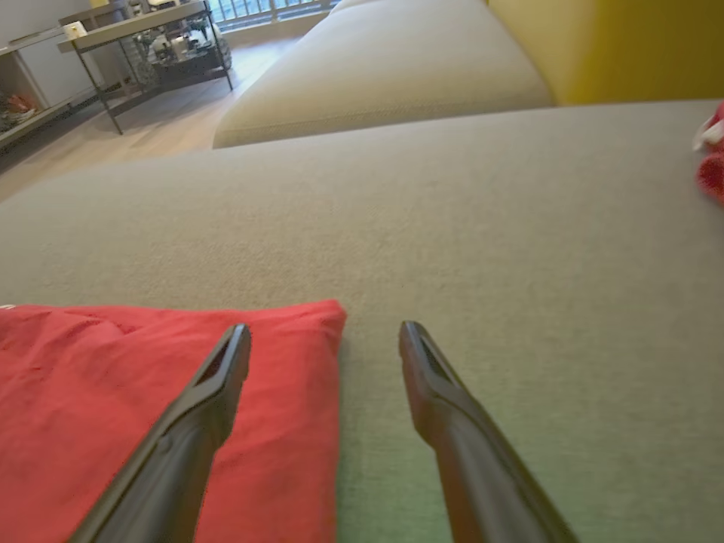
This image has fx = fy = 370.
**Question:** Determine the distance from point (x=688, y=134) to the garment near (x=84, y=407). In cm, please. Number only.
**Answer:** 44.1

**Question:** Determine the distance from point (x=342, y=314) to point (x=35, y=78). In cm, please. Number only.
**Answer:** 280.9

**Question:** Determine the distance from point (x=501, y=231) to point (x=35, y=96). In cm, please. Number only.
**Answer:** 282.4

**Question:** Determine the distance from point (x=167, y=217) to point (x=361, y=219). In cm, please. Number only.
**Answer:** 17.4

